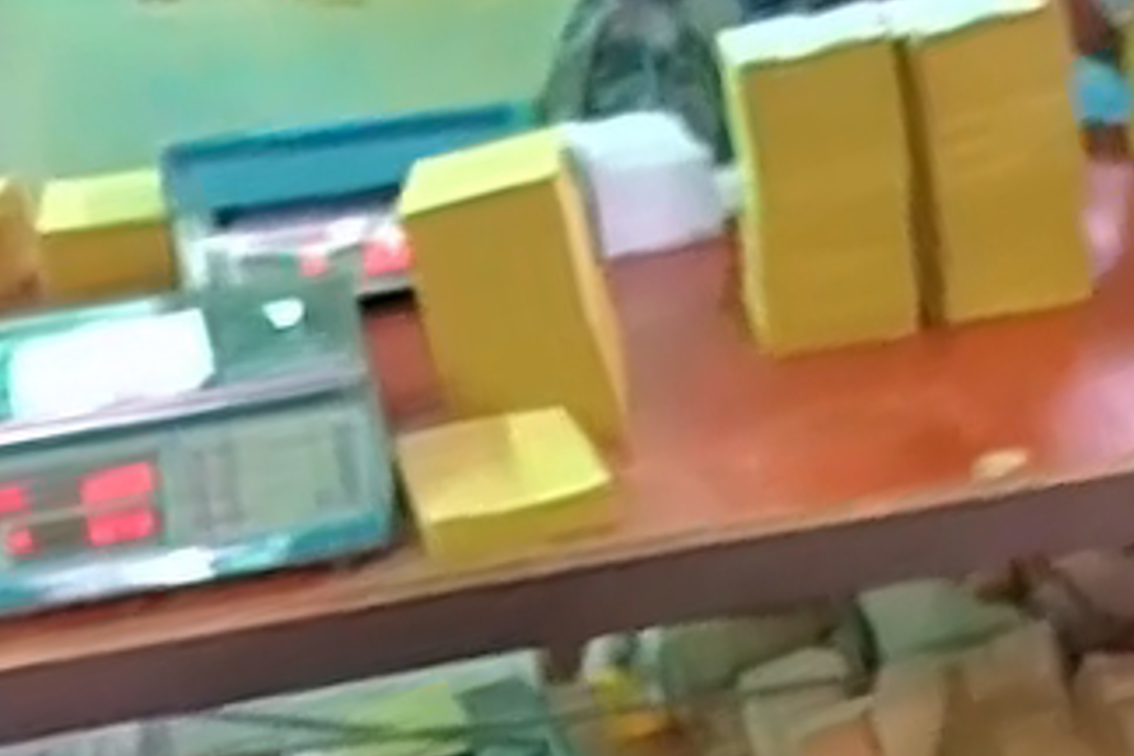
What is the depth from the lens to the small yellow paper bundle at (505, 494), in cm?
135.1
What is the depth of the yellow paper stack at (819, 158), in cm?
160.3
